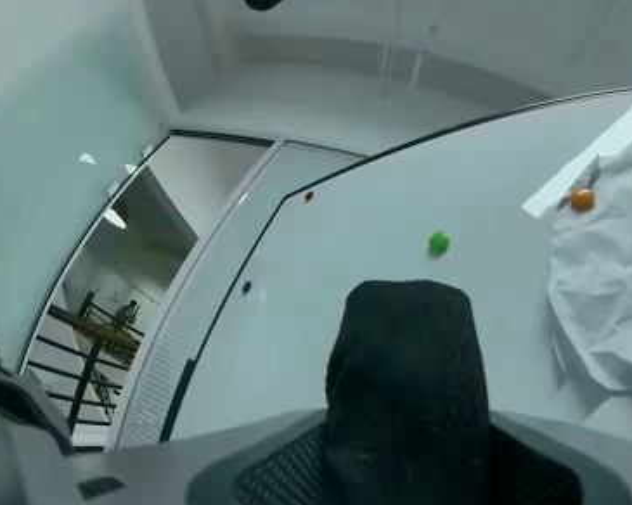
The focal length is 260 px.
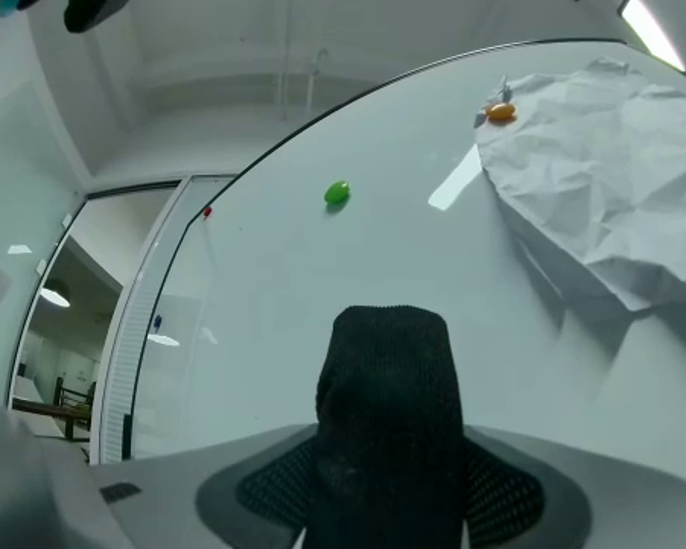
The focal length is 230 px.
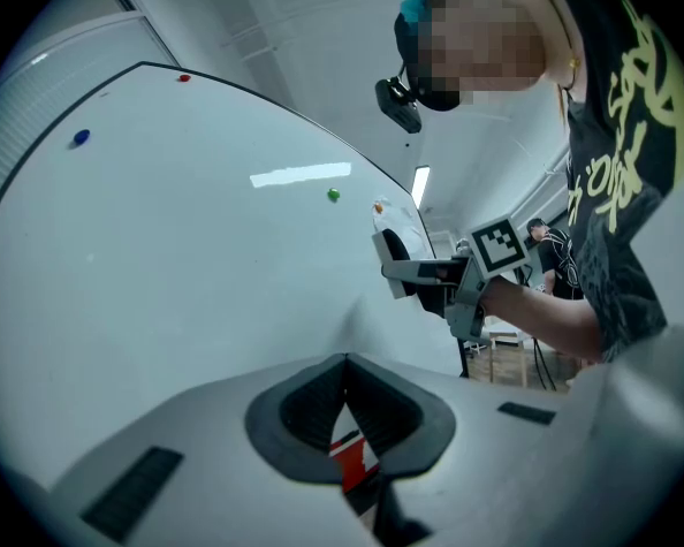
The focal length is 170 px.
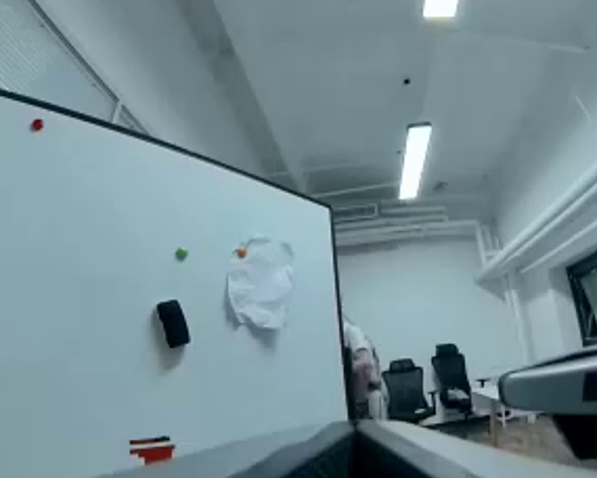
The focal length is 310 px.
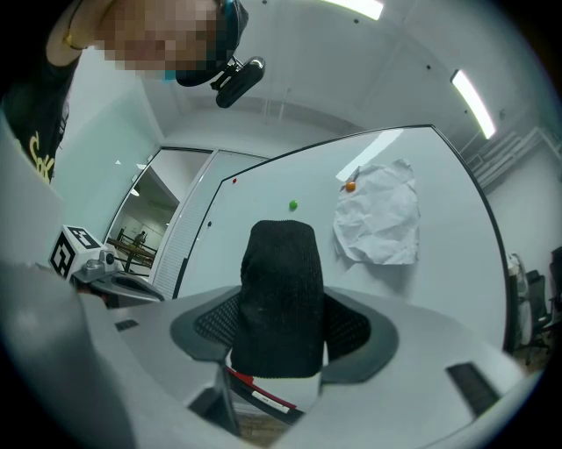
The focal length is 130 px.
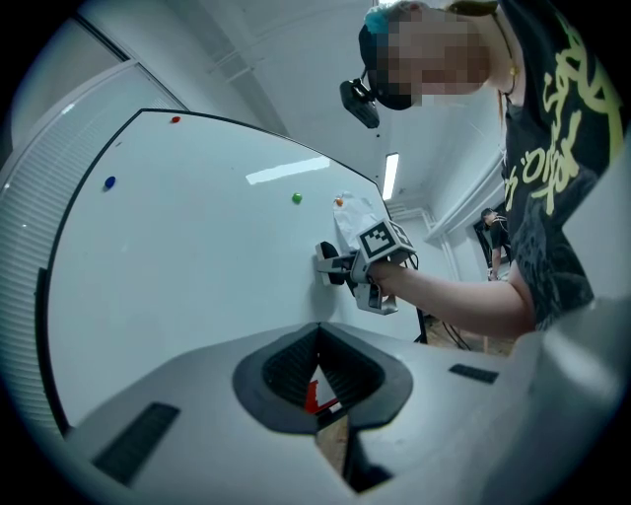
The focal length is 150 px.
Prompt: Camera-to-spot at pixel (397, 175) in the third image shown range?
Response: 270.4 centimeters

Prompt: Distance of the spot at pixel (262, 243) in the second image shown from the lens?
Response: 29.3 centimeters

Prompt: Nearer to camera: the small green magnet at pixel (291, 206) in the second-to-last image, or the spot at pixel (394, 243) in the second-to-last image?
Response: the spot at pixel (394, 243) in the second-to-last image

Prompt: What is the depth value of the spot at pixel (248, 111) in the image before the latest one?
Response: 178.4 centimeters

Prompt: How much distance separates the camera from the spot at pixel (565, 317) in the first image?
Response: 14.5 centimeters

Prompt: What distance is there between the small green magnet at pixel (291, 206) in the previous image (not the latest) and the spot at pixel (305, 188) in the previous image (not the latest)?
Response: 7.9 centimeters

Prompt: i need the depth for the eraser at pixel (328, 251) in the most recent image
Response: 36.2 centimeters

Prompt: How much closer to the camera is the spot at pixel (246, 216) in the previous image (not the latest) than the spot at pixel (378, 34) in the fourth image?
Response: 172.6 centimeters

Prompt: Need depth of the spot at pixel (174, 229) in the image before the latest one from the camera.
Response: 91.8 centimeters

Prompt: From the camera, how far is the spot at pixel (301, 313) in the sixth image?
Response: 30.9 centimeters

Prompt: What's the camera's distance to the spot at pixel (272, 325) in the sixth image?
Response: 26.7 centimeters

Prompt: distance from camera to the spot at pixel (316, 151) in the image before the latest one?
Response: 50.7 centimeters

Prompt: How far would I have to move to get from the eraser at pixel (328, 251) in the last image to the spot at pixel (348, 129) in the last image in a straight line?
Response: 259.0 centimeters

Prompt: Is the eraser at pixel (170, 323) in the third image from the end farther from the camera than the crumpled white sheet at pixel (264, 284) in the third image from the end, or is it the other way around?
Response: the crumpled white sheet

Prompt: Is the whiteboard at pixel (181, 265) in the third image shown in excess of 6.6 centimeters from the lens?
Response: yes

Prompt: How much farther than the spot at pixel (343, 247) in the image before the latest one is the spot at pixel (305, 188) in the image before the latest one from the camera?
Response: 15.8 centimeters

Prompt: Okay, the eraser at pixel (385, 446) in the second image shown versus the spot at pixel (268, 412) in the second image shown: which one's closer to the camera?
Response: the eraser at pixel (385, 446) in the second image shown

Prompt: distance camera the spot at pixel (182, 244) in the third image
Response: 15.0 centimeters

